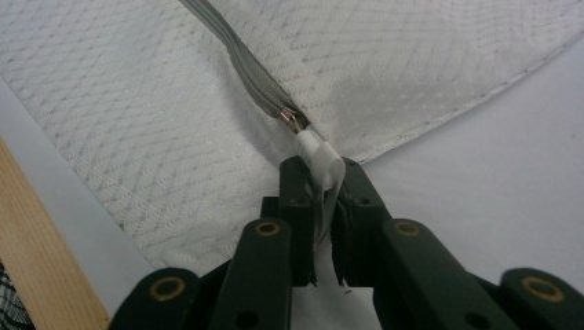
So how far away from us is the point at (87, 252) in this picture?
11.6cm
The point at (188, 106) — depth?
13.0cm
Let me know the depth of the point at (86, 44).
14.9cm
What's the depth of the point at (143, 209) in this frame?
12.1cm
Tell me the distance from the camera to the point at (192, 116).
12.7cm
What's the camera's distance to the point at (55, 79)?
14.2cm
